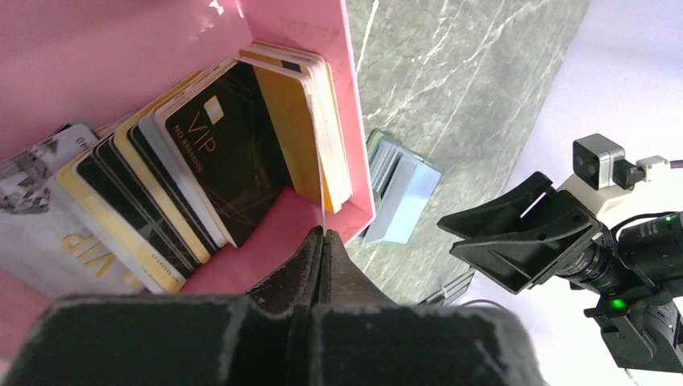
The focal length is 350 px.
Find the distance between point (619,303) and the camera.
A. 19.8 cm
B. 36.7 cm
B. 36.7 cm
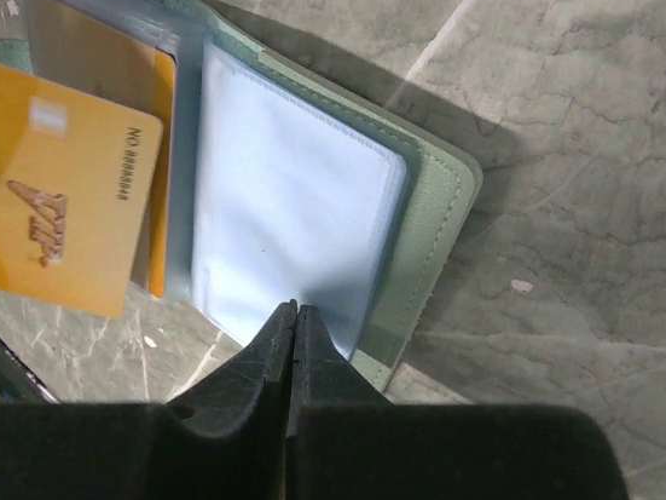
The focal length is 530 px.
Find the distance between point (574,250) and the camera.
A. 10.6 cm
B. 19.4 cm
A. 10.6 cm
